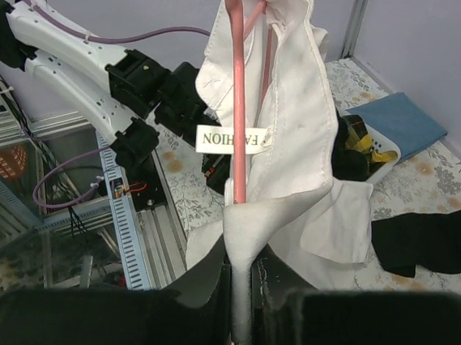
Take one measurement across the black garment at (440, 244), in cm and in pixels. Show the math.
True size ≈ 12.6 cm
Endpoints: (435, 214), (446, 273)
Size in the image = √((446 - 435)² + (273 - 214)²) = 60 px
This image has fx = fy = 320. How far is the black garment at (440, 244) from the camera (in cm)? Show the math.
Depth = focal length × true size / size in the image = 320 × 12.6 / 60 = 67.2 cm
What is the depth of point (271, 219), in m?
0.108
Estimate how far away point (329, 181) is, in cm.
12.9
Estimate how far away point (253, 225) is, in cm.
10.5
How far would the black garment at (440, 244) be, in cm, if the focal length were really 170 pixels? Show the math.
Depth = focal length × true size / size in the image = 170 × 12.6 / 60 = 35.7 cm
